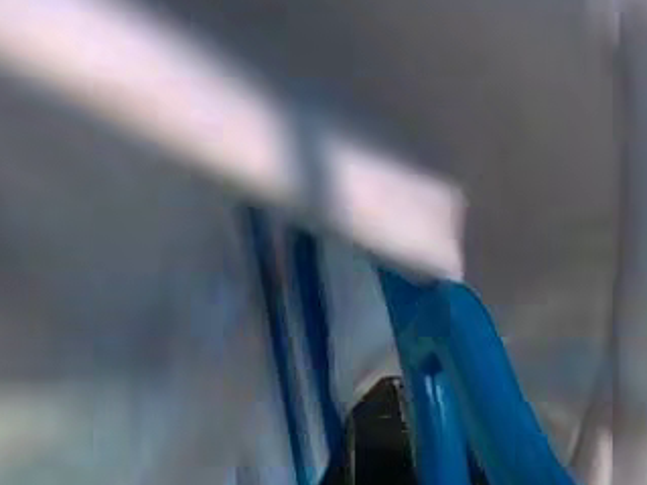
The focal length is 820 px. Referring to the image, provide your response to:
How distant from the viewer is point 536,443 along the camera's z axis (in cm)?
6.9

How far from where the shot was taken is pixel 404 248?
0.080 meters

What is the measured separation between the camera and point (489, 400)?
0.235ft

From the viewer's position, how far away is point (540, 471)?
67mm

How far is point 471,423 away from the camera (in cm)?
7.2
